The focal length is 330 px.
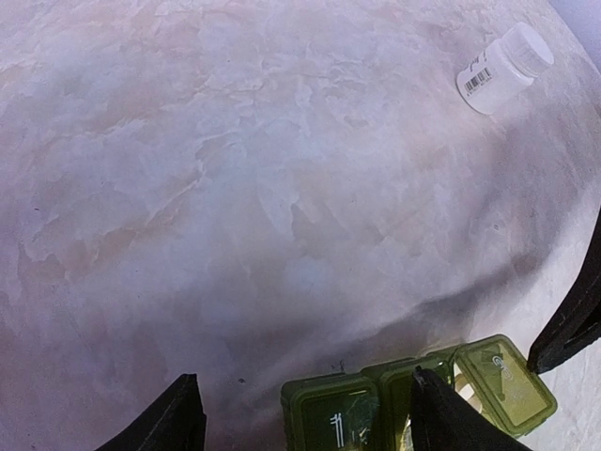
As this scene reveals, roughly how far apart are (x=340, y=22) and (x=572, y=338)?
18.8 cm

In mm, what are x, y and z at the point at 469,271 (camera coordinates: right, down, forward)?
(79, 21, 142)

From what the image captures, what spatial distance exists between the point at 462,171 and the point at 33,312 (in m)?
0.20

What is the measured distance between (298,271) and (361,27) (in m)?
0.14

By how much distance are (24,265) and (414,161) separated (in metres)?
0.17

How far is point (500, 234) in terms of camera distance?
15.5 centimetres

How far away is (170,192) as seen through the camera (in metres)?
0.12

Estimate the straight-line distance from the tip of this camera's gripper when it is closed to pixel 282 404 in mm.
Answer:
19

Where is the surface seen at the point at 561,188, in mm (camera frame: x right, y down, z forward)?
(185, -27, 186)

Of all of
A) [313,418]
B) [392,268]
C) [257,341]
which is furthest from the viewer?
[392,268]

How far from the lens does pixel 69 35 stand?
0.395ft

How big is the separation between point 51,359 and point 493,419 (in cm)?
14.8

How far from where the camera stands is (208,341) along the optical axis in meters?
0.11

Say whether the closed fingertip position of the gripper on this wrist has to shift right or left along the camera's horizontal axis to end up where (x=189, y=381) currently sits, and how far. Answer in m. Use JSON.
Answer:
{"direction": "left", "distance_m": 0.035}

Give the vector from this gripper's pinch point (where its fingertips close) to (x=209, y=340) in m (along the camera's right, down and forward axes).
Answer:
(-0.033, -0.011, 0.013)

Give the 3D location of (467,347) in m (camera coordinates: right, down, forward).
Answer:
(0.059, 0.043, 0.103)

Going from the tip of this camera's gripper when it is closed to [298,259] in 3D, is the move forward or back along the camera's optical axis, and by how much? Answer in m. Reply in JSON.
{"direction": "forward", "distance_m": 0.028}

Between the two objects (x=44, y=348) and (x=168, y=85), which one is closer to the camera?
(x=44, y=348)

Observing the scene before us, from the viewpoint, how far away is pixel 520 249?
15.7 cm

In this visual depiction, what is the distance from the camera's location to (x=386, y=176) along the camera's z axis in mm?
143

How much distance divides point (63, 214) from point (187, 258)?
2.08 inches

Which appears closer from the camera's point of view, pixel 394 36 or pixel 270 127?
pixel 270 127

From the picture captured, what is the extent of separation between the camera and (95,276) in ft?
0.33

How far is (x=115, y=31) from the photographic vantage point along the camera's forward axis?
128 mm

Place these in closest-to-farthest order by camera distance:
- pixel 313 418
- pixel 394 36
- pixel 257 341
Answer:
pixel 313 418 → pixel 257 341 → pixel 394 36

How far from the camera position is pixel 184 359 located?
4.04 inches
